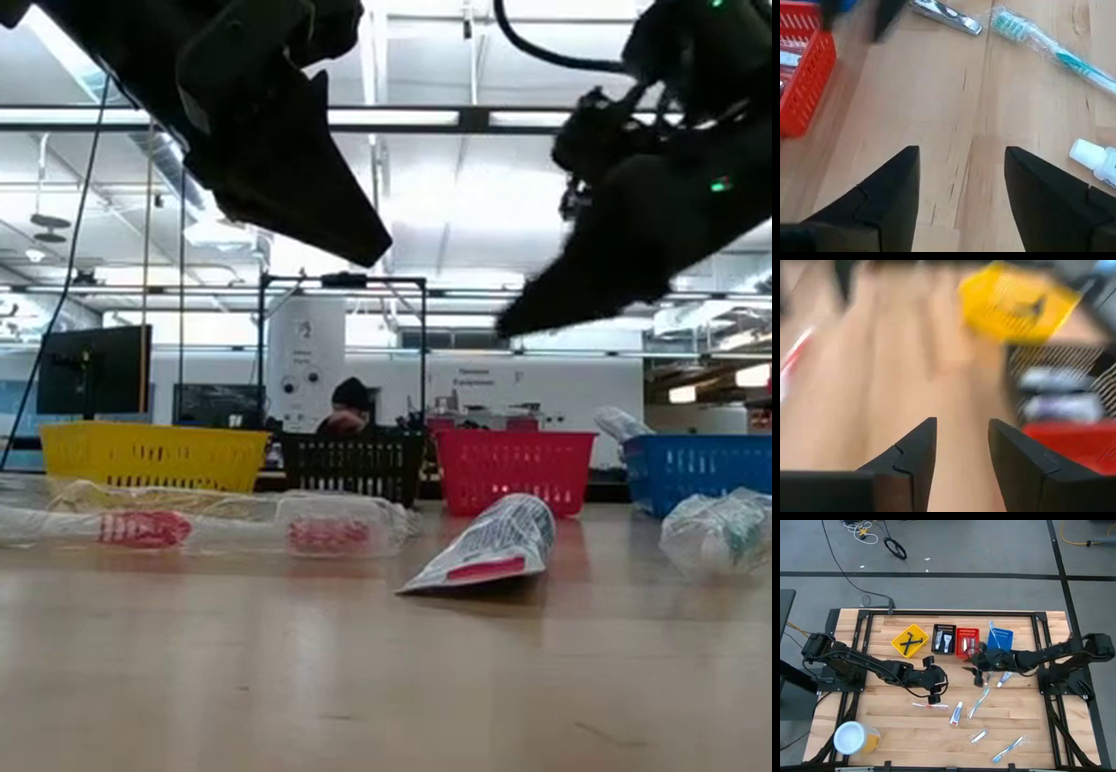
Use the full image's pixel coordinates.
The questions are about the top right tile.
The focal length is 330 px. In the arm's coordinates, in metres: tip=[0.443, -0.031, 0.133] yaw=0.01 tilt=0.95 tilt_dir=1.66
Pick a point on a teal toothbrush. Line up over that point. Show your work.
Teal toothbrush: at (1078, 63)
Going straight down, the gripper lands at: (972, 245)
Offset right in the image ~ 0.097 m
Offset up in the image ~ 0.136 m
Image right, in the arm's axes = (cos(yaw), sin(yaw)) = (cos(0.01), sin(0.01)) = (1.000, 0.010)
Image up, in the arm's axes = (-sin(yaw), cos(yaw)) = (-0.010, 1.000)
Move = offset right * image right + offset up * image up = 0.097 * (1.000, 0.010) + 0.136 * (-0.010, 1.000) = (0.096, 0.137) m
Goal = tip + move = (0.443, -0.031) + (0.096, 0.137) = (0.539, 0.106) m
Length of the move = sqrt(0.096**2 + 0.137**2) = 0.167 m
Lined up before moving (within 0.02 m)? 0.167 >= 0.02, so no
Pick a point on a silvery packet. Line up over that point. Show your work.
Silvery packet: at (948, 14)
Going straight down, the gripper lands at: (972, 245)
Offset right in the image ~ -0.009 m
Offset up in the image ~ 0.203 m
Image right, in the arm's axes = (cos(yaw), sin(yaw)) = (cos(0.01), sin(0.01)) = (1.000, 0.010)
Image up, in the arm's axes = (-sin(yaw), cos(yaw)) = (-0.010, 1.000)
Move = offset right * image right + offset up * image up = -0.009 * (1.000, 0.010) + 0.203 * (-0.010, 1.000) = (-0.011, 0.203) m
Goal = tip + move = (0.443, -0.031) + (-0.011, 0.203) = (0.432, 0.172) m
Length of the move = sqrt((-0.011)**2 + 0.203**2) = 0.203 m
Lined up before moving (within 0.02 m)? 0.203 >= 0.02, so no
